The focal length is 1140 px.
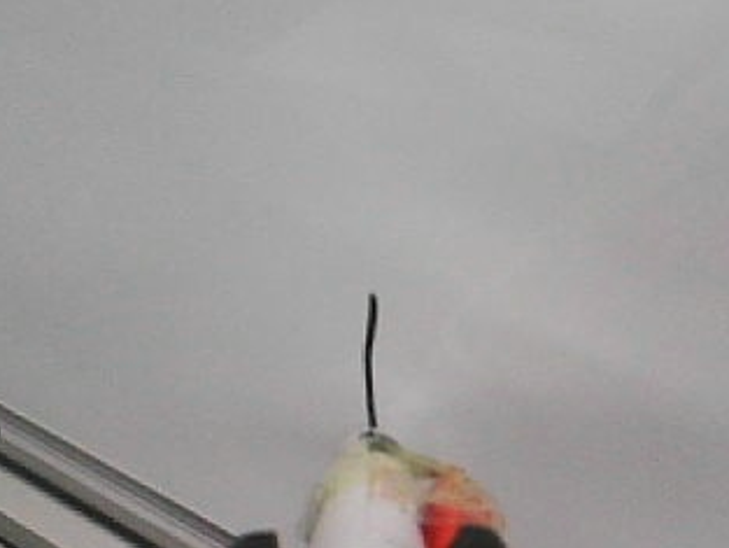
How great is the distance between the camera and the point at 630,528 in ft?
0.693

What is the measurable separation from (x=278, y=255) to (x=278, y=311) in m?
0.015

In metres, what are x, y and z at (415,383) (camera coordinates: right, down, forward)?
(0.010, 0.022, 0.225)

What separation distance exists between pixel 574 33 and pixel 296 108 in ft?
0.188

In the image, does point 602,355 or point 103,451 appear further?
point 103,451

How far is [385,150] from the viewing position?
196 millimetres

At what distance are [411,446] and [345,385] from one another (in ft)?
0.061

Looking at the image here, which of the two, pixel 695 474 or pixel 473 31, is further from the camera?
pixel 695 474

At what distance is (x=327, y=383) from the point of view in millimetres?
241

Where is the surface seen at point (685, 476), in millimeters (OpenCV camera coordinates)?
(56, 35, 197)

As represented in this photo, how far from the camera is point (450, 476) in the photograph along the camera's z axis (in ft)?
0.747

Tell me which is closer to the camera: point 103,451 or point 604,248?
point 604,248

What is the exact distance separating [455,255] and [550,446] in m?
0.042

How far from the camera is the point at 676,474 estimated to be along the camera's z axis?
7.77 inches

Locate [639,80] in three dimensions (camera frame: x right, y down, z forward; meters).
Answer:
(0.039, -0.027, 0.162)

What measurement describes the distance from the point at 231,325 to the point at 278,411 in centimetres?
2.4

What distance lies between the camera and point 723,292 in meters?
0.173

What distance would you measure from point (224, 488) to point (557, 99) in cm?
15.8

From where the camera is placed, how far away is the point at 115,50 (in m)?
0.223

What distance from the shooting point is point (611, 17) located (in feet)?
0.523

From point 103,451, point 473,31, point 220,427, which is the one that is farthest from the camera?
point 103,451

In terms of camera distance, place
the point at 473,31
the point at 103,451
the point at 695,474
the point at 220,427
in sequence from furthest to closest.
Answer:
the point at 103,451 → the point at 220,427 → the point at 695,474 → the point at 473,31

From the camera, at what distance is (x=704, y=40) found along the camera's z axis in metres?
0.154
